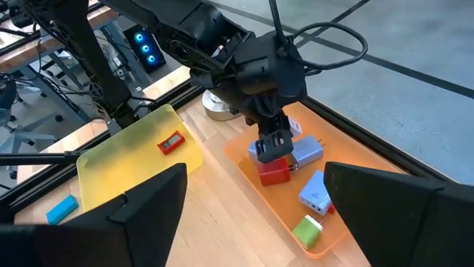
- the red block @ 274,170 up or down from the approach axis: Down.
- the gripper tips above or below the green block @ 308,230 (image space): Above.
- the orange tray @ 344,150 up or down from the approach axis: Down.
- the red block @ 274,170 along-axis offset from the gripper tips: 28.8 cm.
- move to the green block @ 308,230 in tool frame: Right: 10.1 cm, down: 21.4 cm, forward: 19.6 cm.
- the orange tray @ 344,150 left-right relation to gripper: Right.
